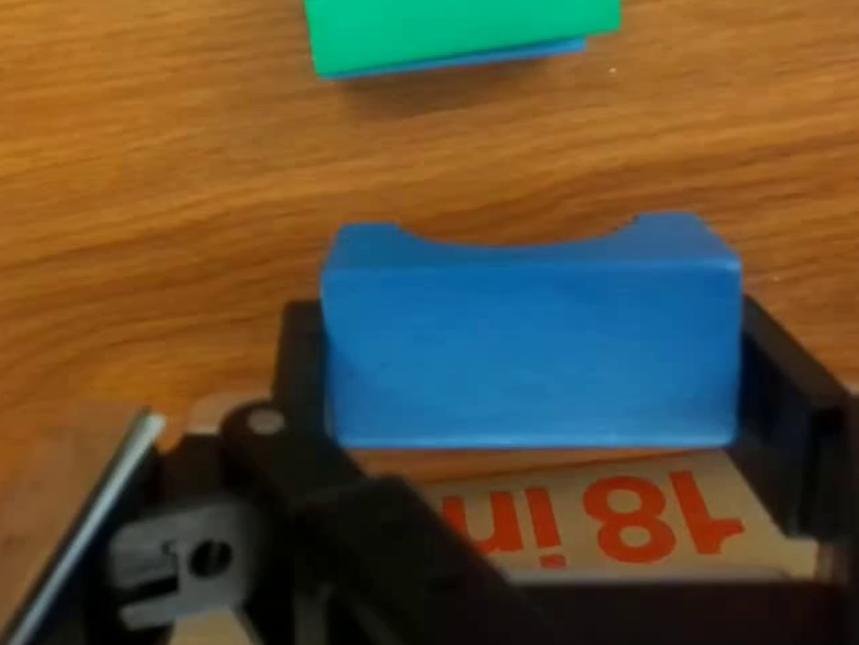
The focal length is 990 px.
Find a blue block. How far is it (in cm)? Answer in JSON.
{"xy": [559, 346], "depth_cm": 14.9}
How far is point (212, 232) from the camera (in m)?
0.27
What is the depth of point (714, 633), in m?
0.09
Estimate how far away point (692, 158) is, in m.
0.26
